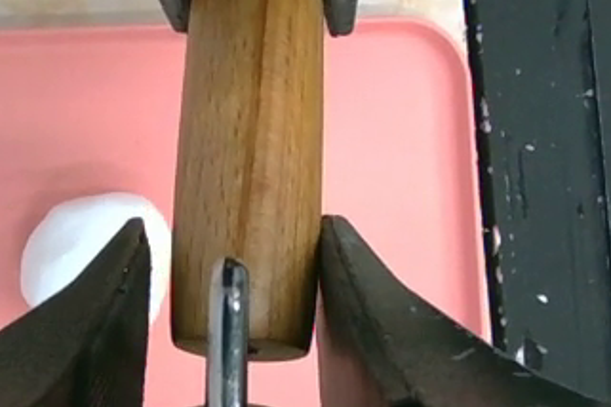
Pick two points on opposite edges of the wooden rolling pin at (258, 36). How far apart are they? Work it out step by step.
Actual span ≈ 2.4 cm
Opposite edges: (188, 32), (323, 40)
Apparent span = √((323 - 188)² + (40 - 32)²) = 135 px
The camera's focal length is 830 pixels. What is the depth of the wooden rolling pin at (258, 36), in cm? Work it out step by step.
Distance from the camera = focal length · actual span / apparent span = 830 · 2.4 / 135 = 14.8 cm
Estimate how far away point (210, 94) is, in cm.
13.8
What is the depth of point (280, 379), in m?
0.400
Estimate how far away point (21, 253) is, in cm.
38.8
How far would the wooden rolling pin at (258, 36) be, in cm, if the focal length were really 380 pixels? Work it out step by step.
Distance from the camera = focal length · actual span / apparent span = 380 · 2.4 / 135 = 6.8 cm
